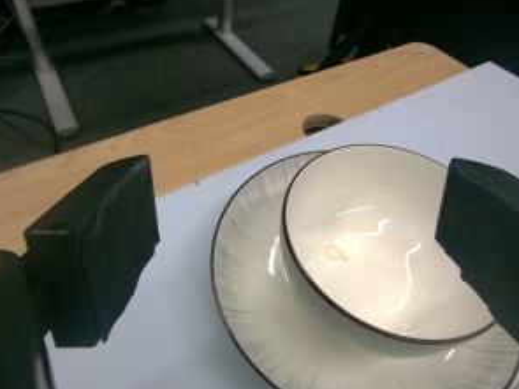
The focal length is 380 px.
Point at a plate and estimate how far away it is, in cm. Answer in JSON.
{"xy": [326, 374], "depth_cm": 20.1}
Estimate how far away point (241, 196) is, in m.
0.246
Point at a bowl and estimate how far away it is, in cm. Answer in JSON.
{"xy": [382, 194], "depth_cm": 22.7}
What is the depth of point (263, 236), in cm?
25.1
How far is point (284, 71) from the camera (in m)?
1.605
